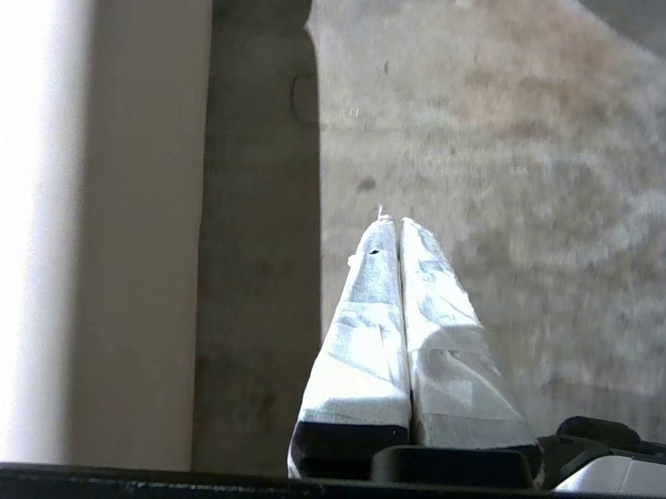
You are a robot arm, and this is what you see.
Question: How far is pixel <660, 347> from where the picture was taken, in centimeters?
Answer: Approximately 61.8 cm.

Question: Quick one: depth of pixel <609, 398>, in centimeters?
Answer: Roughly 60.5 cm.

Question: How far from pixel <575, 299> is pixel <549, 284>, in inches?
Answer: About 1.7 in, straight-line.

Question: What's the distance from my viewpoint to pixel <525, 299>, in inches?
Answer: About 24.8 in.

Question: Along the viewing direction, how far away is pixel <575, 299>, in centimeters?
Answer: 63.1 cm from the camera.

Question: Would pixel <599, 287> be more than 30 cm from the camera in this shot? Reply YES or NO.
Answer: YES

